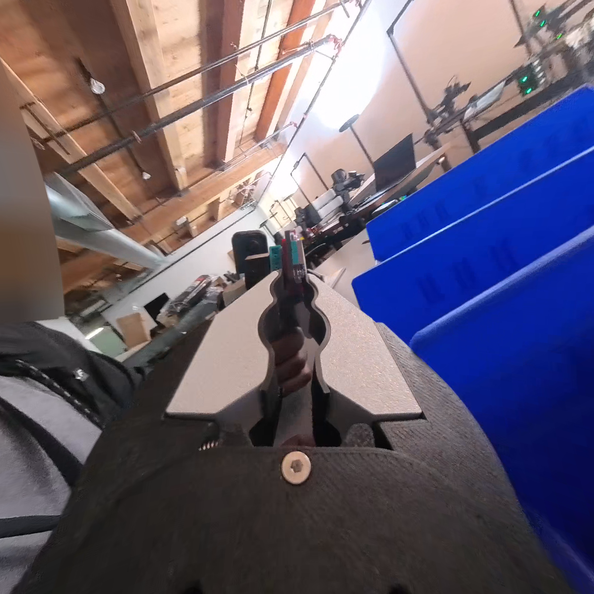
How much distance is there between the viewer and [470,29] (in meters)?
2.57

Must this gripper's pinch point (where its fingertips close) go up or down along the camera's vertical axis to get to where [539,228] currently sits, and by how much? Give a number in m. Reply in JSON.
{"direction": "up", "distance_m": 0.025}

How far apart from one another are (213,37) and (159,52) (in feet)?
3.28

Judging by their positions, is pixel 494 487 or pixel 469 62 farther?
pixel 469 62

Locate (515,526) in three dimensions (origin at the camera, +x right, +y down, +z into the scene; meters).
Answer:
(0.041, 0.043, 0.047)

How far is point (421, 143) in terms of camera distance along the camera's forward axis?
366.5 centimetres

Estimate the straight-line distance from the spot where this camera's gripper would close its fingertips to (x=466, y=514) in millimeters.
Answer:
125

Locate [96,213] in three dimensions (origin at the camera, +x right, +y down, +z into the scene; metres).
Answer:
(-2.502, -1.049, 3.113)

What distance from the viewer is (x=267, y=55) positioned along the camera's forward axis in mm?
3921

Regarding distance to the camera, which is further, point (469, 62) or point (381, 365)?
point (469, 62)

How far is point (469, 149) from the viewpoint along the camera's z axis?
10.283ft

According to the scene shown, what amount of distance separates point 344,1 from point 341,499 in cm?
487.3

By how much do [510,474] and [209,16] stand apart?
4.38 metres

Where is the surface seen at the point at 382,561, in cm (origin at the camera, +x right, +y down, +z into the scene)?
(1.4, 4.2, 4.0)

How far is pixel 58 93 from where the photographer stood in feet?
8.24

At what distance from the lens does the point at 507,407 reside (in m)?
0.09

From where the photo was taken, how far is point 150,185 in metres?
4.79

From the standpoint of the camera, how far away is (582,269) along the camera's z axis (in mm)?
78

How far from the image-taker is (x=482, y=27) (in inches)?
98.77

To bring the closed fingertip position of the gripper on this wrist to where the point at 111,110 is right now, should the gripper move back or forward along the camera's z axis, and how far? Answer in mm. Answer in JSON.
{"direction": "forward", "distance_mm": 2446}

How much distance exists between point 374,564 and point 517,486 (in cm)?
9.1

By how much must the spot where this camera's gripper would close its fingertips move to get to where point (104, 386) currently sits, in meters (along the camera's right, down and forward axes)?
(-0.249, 0.131, 0.172)

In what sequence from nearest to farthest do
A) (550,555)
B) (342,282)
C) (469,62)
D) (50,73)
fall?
(550,555) → (342,282) → (50,73) → (469,62)

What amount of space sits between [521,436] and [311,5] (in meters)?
4.93

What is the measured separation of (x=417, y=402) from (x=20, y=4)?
3.54 metres

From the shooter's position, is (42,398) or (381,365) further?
(42,398)

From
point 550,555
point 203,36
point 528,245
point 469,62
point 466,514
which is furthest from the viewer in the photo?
point 203,36
